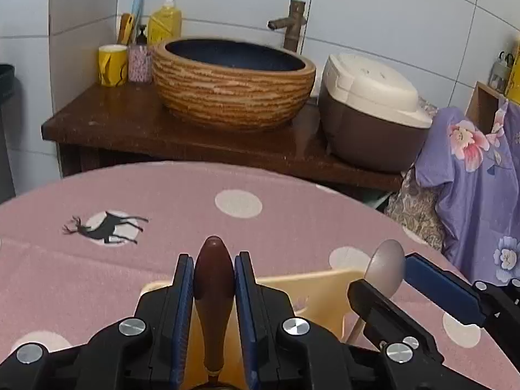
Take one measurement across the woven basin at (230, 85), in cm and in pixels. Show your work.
Physical size ≈ 33.5 cm
Opposite edges: (153, 74), (308, 96)
Apparent size = √((308 − 153)² + (96 − 74)²) = 157 px
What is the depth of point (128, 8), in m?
0.94
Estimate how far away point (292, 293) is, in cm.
19.8
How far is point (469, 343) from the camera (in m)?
0.30
